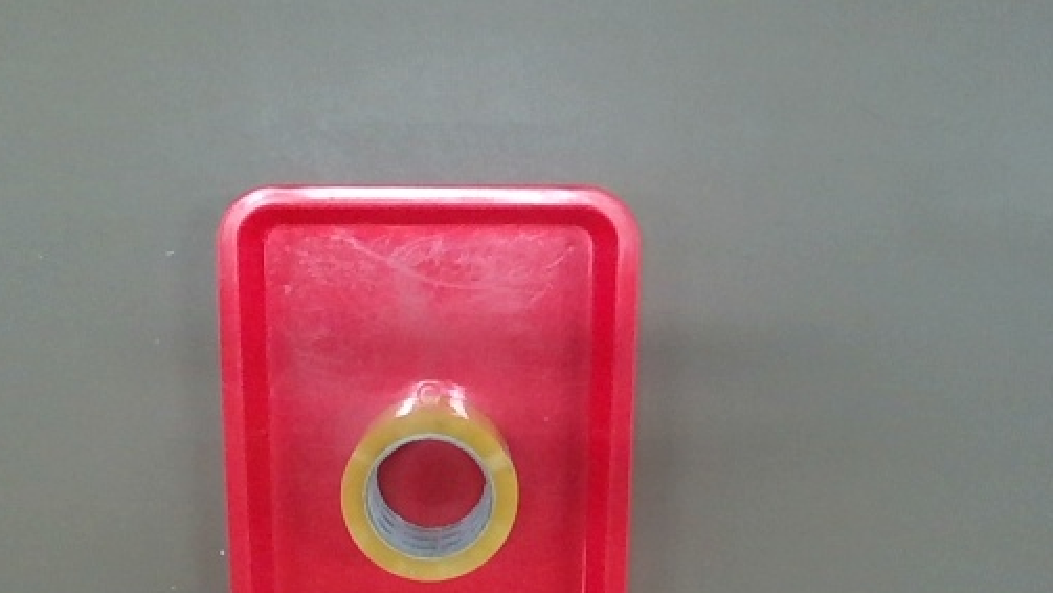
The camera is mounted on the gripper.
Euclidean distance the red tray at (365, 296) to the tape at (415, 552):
170 mm
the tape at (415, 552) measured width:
115 mm
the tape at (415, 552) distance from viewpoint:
522 mm
